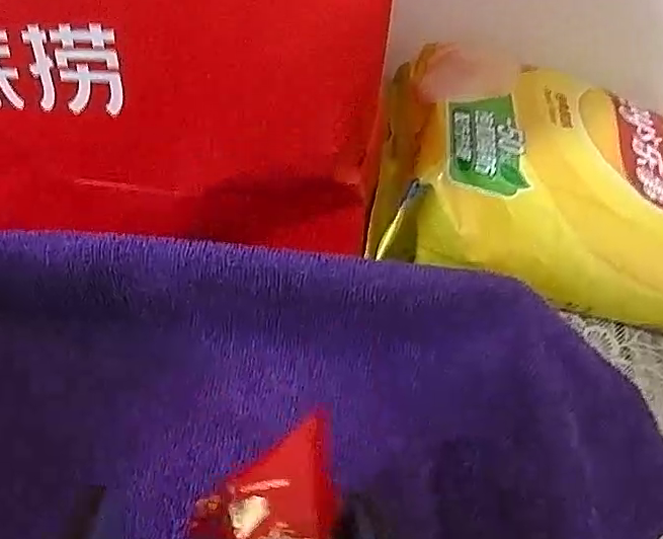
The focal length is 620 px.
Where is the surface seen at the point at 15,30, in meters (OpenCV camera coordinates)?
(-0.079, -0.065, 0.139)

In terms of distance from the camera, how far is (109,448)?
0.164 m

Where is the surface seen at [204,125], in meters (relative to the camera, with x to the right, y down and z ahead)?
(-0.032, -0.038, 0.156)

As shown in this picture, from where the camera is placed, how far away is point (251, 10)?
0.132 metres

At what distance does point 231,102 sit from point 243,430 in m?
0.089

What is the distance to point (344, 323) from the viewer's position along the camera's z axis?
18.0 centimetres

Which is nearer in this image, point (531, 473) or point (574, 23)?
point (531, 473)

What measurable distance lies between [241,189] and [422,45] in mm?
141

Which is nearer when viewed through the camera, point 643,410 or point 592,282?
point 643,410

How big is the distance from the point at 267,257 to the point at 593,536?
0.116m

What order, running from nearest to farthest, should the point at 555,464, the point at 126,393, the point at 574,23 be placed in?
the point at 555,464, the point at 126,393, the point at 574,23

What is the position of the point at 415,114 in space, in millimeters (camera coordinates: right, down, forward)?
(31, -56, 219)

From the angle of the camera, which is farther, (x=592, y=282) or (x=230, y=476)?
(x=592, y=282)

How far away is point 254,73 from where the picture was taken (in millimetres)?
144

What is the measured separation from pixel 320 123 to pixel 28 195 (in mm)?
96

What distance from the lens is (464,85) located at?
0.223m

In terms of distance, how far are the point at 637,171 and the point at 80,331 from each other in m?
0.205

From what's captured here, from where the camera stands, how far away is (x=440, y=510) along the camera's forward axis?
157 millimetres

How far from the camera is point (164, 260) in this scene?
0.176 meters

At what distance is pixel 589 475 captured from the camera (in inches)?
5.76

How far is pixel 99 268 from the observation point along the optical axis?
0.177 meters

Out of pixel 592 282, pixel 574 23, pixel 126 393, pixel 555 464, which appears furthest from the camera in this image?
pixel 574 23

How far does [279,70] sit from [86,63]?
0.050 metres
